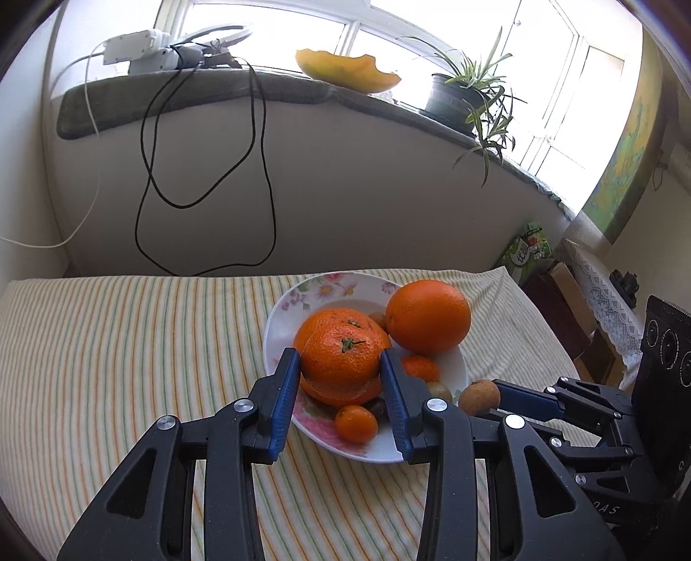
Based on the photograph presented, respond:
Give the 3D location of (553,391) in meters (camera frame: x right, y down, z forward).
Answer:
(0.140, 0.069, 0.123)

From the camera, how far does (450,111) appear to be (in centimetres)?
42.7

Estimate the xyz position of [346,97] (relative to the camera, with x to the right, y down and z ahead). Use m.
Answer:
(0.008, -0.275, 0.314)

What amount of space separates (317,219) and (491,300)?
0.325m

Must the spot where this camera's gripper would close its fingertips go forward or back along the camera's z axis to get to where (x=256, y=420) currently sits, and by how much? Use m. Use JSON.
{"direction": "back", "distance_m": 0.056}

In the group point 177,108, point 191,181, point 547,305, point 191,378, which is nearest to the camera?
point 191,378

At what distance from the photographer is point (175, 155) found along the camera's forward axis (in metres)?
0.286

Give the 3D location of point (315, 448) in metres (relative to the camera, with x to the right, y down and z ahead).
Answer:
(-0.018, 0.116, 0.165)

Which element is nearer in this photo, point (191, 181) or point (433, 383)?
point (433, 383)

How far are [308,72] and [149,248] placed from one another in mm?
401

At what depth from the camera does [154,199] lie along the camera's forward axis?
0.317 meters

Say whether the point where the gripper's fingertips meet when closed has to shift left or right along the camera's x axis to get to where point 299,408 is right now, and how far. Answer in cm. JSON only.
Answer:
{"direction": "left", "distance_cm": 2.6}

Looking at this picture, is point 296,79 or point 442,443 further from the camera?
point 296,79

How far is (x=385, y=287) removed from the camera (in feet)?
0.872

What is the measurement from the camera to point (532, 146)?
139.3 cm

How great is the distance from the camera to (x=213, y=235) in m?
0.408

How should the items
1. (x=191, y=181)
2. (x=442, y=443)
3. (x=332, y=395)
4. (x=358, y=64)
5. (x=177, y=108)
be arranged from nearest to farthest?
(x=442, y=443) < (x=332, y=395) < (x=177, y=108) < (x=358, y=64) < (x=191, y=181)

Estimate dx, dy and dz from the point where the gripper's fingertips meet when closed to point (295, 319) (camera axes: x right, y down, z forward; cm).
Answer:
(-3.7, -0.8, 8.4)

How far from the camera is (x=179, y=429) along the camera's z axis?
63 millimetres

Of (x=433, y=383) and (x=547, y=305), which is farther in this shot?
(x=547, y=305)

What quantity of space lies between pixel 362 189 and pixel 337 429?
1.314ft

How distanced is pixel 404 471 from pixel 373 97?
0.468 meters

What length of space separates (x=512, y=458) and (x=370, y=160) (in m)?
0.447

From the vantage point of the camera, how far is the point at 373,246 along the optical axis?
564 mm

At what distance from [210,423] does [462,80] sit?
592 mm

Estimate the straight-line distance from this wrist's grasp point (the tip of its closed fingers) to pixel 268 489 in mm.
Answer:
110

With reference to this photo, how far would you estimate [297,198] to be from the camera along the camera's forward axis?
0.424 meters
